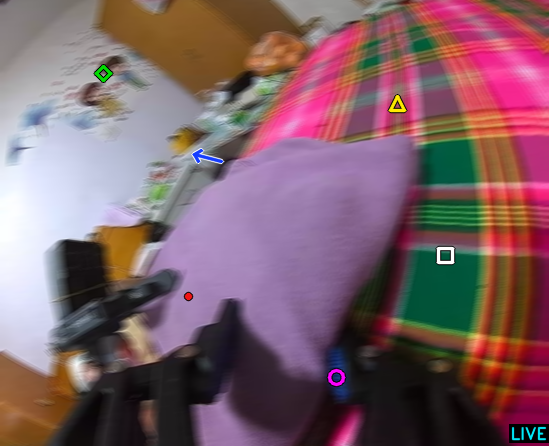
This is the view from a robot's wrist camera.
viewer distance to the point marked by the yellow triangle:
173 millimetres
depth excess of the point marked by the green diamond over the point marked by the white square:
1141 millimetres
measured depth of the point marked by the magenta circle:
74 millimetres
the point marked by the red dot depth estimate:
161 millimetres
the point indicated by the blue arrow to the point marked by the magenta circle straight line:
1652 millimetres
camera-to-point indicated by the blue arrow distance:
1537 millimetres
